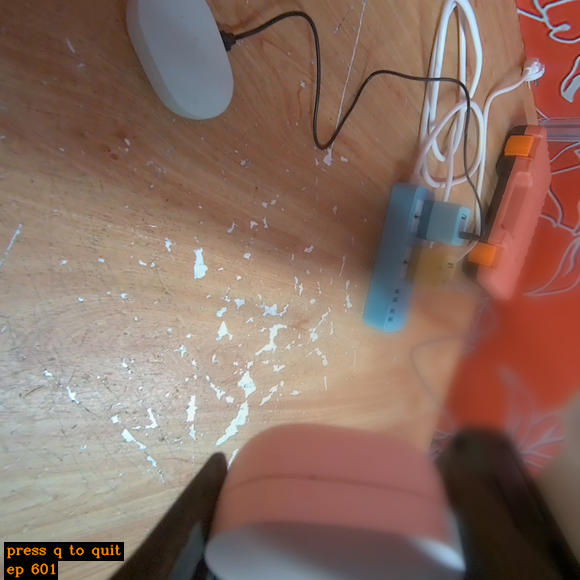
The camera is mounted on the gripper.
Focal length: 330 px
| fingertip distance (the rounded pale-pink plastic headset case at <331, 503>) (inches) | 1.2 |
